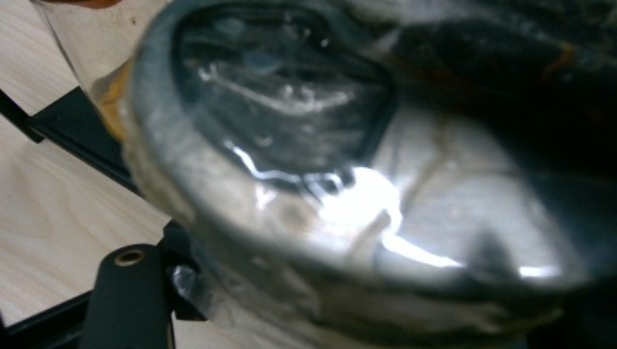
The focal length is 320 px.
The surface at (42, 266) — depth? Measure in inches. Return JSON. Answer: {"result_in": 7.0}
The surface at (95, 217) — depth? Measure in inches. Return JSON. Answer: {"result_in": 7.7}
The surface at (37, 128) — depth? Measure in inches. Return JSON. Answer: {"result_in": 8.6}
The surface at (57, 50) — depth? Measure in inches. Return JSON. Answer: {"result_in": 11.7}
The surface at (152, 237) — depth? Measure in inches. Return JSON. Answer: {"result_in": 7.4}
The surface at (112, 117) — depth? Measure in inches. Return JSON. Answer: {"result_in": 7.5}
